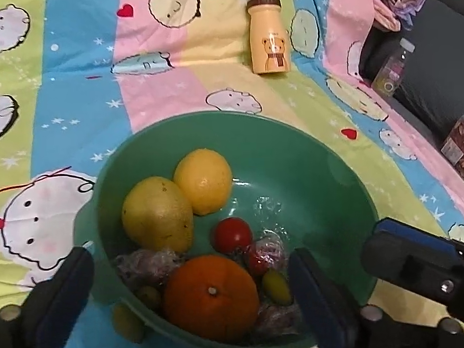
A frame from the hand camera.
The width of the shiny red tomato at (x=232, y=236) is 3.3 centimetres.
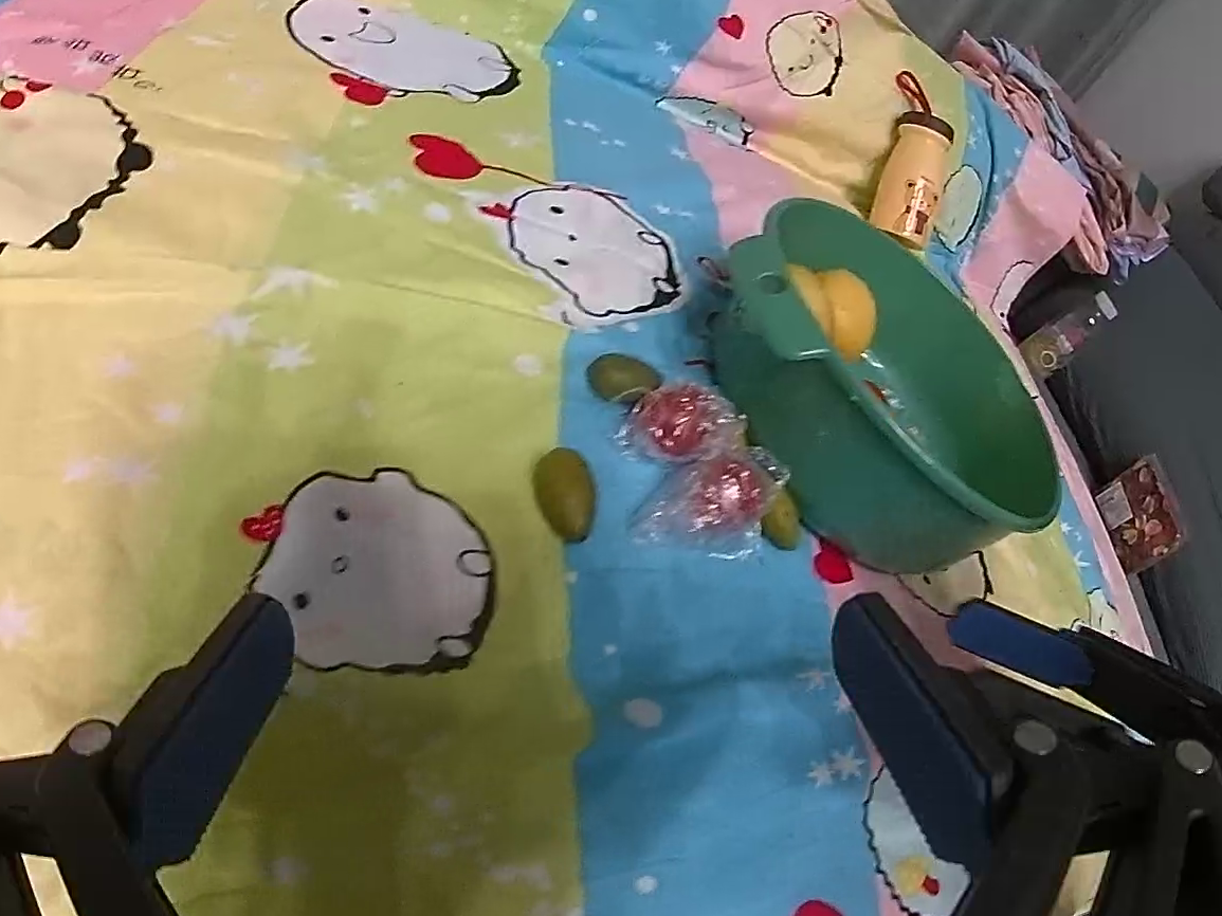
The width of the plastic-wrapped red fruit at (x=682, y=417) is 3.6 centimetres.
